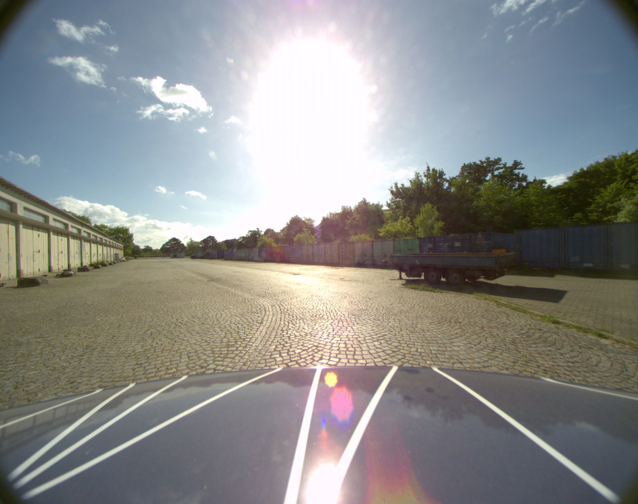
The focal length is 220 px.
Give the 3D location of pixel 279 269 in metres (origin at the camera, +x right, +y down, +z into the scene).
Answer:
(-4.18, 1.54, 22.78)

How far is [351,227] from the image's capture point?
158 ft

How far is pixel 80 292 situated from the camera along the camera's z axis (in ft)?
31.8

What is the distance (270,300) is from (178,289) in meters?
5.77

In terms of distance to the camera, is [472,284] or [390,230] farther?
[390,230]

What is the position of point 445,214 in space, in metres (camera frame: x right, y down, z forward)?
(19.32, -6.15, 34.65)

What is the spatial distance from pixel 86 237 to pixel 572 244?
4687 centimetres

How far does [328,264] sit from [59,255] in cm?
2627

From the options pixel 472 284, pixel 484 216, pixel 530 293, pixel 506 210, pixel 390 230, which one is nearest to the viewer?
pixel 530 293

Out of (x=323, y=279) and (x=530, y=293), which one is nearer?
(x=530, y=293)

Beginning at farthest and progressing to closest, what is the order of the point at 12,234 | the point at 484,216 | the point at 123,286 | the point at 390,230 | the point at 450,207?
the point at 450,207, the point at 484,216, the point at 390,230, the point at 12,234, the point at 123,286

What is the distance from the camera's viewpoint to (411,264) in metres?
11.0

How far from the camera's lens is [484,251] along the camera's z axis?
49.3ft

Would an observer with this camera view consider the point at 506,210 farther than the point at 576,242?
Yes

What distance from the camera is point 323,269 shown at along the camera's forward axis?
21.4 m

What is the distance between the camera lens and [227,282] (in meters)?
13.7

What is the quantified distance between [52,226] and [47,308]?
18.2 metres

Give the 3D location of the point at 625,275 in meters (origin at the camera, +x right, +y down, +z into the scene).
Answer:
(15.08, 1.02, 11.07)

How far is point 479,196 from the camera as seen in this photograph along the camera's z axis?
131 feet

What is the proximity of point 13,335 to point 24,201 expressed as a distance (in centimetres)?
1770

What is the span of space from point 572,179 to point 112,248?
330ft

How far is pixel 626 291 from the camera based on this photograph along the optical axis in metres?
8.09

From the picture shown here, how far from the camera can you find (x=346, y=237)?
67.6 metres
